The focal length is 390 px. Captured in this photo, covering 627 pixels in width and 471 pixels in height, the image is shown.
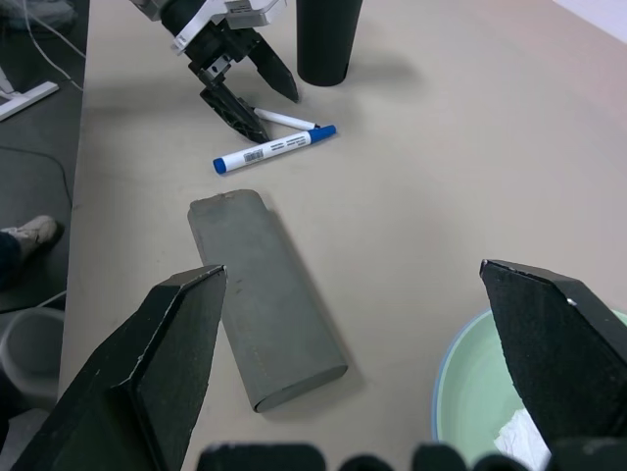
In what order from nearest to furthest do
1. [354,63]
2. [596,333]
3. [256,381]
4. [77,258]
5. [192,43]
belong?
[596,333] → [256,381] → [77,258] → [192,43] → [354,63]

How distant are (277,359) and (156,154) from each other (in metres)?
0.239

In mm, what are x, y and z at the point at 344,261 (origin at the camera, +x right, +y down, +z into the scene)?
(28, 20, 301)

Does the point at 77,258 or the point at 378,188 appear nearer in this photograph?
the point at 77,258

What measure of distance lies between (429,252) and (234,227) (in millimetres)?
156

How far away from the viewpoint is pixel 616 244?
33.3cm

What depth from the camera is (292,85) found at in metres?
0.421

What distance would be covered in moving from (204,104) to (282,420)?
32.9cm

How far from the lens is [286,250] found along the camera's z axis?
277mm

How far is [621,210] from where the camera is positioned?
14.20 inches

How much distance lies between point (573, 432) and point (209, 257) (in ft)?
0.776

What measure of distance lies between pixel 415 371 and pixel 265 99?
320 millimetres

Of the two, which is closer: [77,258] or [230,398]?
[230,398]

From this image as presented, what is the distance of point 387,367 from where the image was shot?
0.815ft

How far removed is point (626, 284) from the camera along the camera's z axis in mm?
307

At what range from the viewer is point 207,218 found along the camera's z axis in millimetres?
291

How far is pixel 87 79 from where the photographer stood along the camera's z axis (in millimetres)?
432

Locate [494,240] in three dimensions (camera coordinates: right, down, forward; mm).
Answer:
(156, 4, 325)

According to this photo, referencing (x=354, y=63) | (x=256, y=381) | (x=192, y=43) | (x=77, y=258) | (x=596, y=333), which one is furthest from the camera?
(x=354, y=63)

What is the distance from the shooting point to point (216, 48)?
350 mm

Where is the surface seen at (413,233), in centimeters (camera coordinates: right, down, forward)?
(8.8, -0.3, 32.3)

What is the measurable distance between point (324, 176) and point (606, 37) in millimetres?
564

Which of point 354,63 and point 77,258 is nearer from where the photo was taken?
point 77,258
